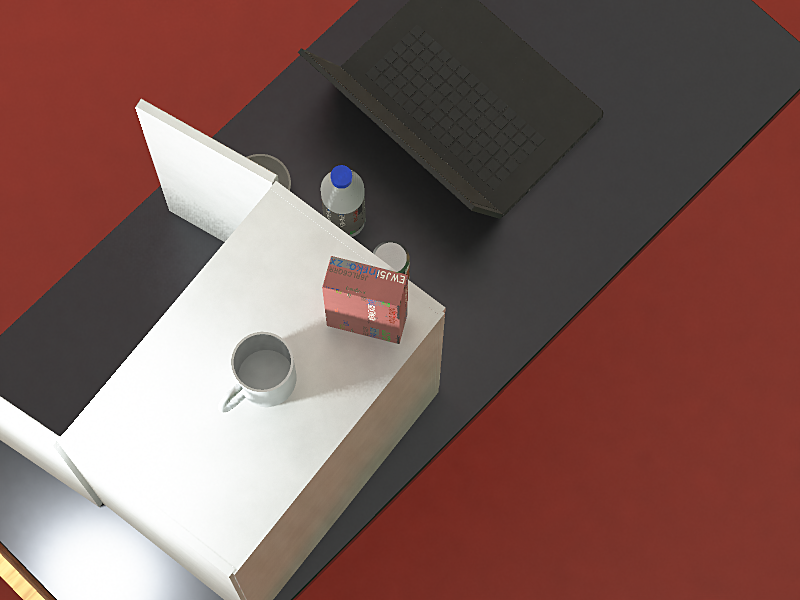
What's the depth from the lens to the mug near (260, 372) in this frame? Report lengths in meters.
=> 2.60m
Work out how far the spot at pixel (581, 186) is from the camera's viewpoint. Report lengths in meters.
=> 3.12m
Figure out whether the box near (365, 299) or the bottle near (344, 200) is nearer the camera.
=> the box
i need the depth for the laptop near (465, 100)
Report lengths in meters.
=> 3.15m
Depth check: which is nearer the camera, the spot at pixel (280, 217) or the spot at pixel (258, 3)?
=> the spot at pixel (280, 217)
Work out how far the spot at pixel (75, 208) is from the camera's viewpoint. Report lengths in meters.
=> 4.09m
